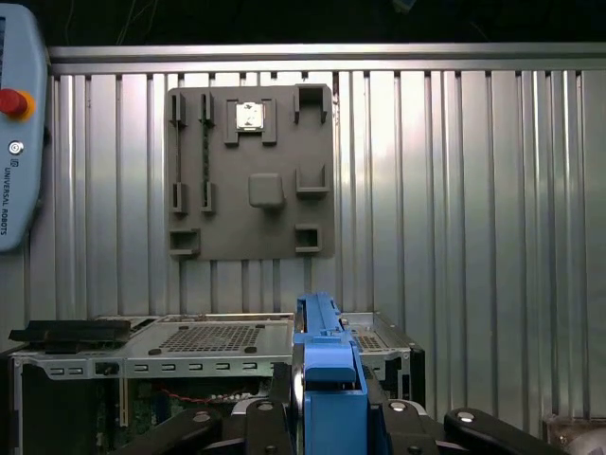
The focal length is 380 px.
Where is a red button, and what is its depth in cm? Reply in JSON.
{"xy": [15, 100], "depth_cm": 42.0}
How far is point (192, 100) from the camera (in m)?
0.462
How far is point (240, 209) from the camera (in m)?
0.466
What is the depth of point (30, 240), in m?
0.468
